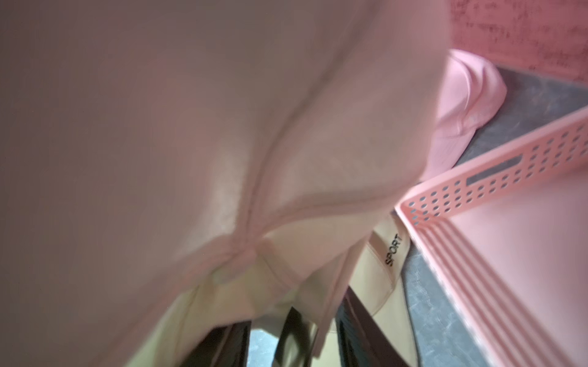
### Should the gripper translate right or left in the image frame to increase separation from the pink cap at (x=472, y=96)?
A. left
B. right
A

### quick one: in the image, would the pink perforated basket at (x=495, y=219) go down or up to get to the pink cap at (x=472, y=96)?
A. down
B. up
B

### Which sideways move, left or right, gets the gripper away from the pink perforated basket at (x=495, y=219)?
A. left
B. right
A

